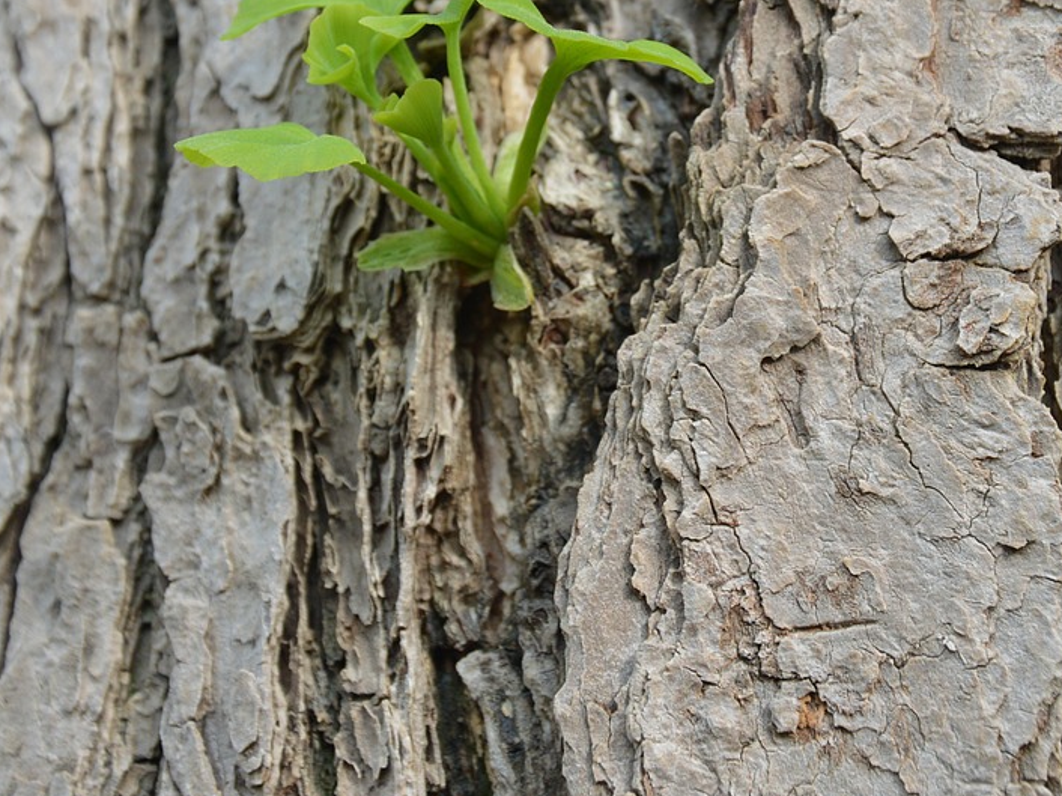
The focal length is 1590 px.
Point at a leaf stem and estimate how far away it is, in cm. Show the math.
Position in the image: (467, 113)
Opposite edges: (449, 27), (492, 203)
Span in the image = sqrt((492 - 449)^2 + (203 - 27)^2) = 181 px
Physical span ≈ 3.5 cm
Distance from the camera = focal length * physical span / span in the image = 1590 * 3.5 / 181 = 30.7 cm
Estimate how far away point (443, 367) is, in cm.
31.2
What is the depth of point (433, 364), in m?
0.311
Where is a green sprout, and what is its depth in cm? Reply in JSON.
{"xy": [414, 98], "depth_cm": 28.9}
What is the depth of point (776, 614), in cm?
26.9
